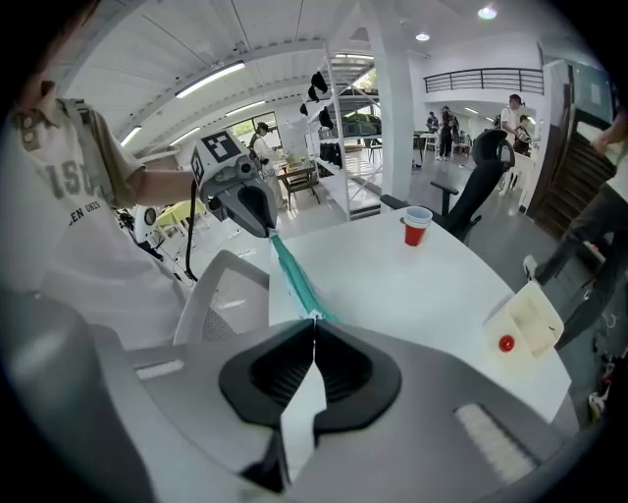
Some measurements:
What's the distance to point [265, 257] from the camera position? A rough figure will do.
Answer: About 1754 millimetres.
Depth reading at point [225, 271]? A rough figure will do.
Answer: The camera is 333 millimetres from point [225, 271].
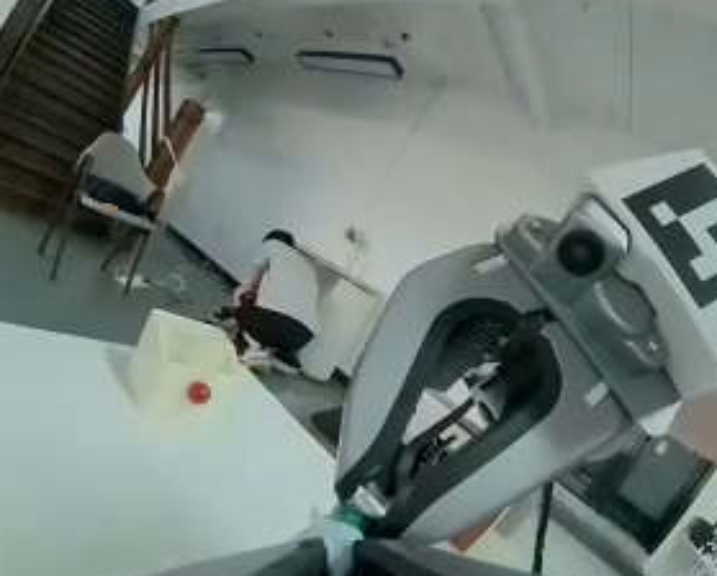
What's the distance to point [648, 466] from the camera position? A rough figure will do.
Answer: About 3297 millimetres.
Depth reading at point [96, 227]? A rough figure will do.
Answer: The camera is 2808 millimetres from point [96, 227].
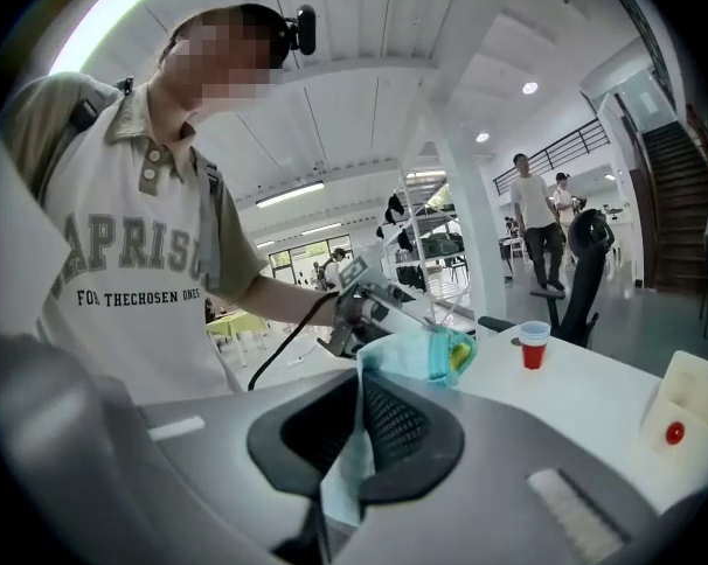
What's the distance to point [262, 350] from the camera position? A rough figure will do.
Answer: About 3010 millimetres.
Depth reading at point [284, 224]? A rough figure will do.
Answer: The camera is 4556 millimetres from point [284, 224].
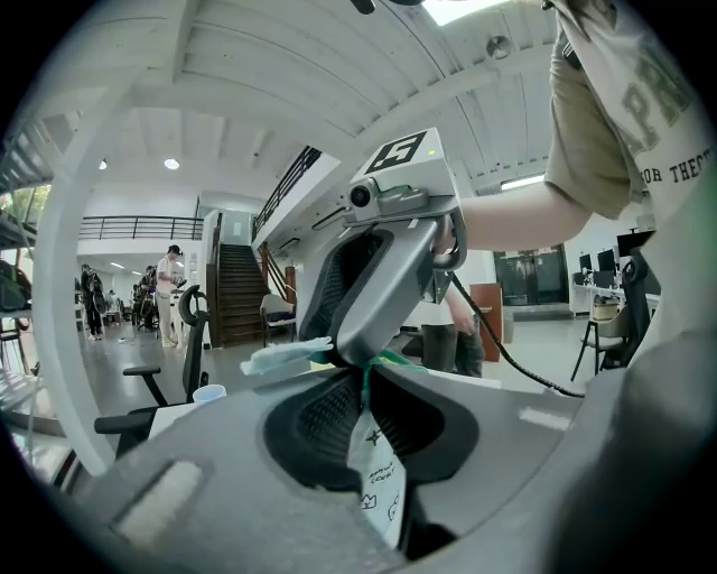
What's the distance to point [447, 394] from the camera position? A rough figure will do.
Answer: About 62 millimetres.
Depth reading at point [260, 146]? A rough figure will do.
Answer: The camera is 3523 millimetres from point [260, 146].
